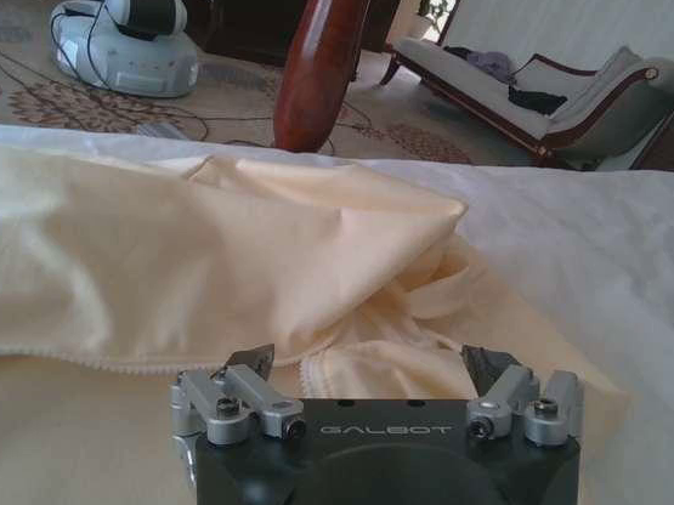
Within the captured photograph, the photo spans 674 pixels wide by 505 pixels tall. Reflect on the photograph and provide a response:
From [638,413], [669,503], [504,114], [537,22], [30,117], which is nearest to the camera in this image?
[669,503]

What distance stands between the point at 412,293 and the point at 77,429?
0.213 m

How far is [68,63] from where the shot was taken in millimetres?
1905

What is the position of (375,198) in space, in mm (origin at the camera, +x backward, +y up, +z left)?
(-325, 37, -27)

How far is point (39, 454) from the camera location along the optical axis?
0.672ft

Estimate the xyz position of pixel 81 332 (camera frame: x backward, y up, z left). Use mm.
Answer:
(-235, -39, 125)

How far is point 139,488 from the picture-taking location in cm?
20.7

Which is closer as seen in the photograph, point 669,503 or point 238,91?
point 669,503

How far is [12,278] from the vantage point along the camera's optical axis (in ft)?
0.782

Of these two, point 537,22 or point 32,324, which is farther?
point 537,22

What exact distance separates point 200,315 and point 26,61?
7.245 ft

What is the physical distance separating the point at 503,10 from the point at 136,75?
9.930 ft

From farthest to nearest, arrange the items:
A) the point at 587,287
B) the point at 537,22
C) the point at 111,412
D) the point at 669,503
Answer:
the point at 537,22
the point at 587,287
the point at 669,503
the point at 111,412

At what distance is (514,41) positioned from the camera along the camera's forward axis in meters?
3.656

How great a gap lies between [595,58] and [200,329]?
3733mm

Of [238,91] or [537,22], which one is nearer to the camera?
[238,91]

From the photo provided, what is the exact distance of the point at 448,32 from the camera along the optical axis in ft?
13.568

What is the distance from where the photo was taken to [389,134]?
2.825 metres

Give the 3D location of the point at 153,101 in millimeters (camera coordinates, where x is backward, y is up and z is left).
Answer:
(-2046, 651, 787)

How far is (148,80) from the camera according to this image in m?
1.982

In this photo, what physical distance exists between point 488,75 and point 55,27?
259.9cm

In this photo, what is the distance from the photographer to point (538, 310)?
0.423m

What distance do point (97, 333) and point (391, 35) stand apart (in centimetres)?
541.8
